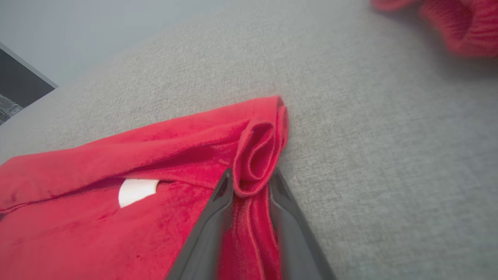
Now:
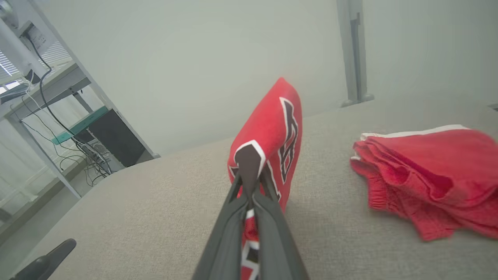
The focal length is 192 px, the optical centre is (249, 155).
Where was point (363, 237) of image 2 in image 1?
[440, 128]
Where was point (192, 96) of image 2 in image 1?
out of view
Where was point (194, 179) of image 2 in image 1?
[89, 99]
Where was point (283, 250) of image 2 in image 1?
on the gripper
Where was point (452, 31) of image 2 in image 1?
out of view
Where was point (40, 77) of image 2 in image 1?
out of view
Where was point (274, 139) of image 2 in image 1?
moved
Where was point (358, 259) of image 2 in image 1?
[442, 179]
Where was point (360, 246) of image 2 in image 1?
[438, 148]
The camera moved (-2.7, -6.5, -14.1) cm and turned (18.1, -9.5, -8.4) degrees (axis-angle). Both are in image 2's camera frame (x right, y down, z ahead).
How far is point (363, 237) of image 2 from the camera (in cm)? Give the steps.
Same point in image 1: (440, 128)
Lens distortion: too large to triangulate
Depth by eye ≈ 20.7 cm
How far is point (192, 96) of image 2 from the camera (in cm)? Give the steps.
Same point in image 1: out of view, so can't triangulate
Depth by eye ≈ 76.0 cm
